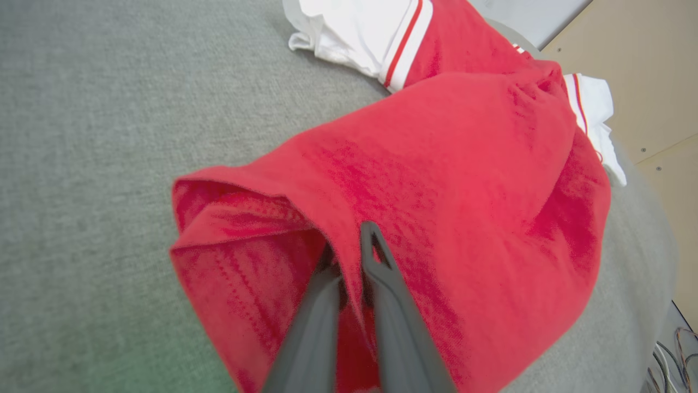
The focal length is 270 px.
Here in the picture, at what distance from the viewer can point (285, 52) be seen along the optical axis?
0.495 feet

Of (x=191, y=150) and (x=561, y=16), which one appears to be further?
(x=561, y=16)

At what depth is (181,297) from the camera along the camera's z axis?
86 millimetres

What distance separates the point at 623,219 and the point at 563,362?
0.20 metres

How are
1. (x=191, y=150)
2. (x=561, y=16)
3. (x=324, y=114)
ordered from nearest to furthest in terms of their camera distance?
(x=191, y=150) < (x=324, y=114) < (x=561, y=16)

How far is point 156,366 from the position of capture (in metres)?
0.08

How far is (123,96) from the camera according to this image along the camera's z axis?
4.22 inches

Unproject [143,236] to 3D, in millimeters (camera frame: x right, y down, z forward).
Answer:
(-70, 17, 91)

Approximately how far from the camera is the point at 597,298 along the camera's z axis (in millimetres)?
178

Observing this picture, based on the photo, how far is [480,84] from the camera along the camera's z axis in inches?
6.11

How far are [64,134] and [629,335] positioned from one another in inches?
13.29

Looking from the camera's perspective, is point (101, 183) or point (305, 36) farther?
point (305, 36)

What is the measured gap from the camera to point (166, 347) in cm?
7.9

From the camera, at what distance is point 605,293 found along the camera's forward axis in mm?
184

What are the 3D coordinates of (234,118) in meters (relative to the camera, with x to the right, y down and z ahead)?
(-0.053, -0.033, 0.125)

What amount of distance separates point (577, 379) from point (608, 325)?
0.06 metres

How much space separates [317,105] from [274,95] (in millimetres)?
23

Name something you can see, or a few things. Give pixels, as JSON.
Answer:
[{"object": "red garment", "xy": [463, 163]}]
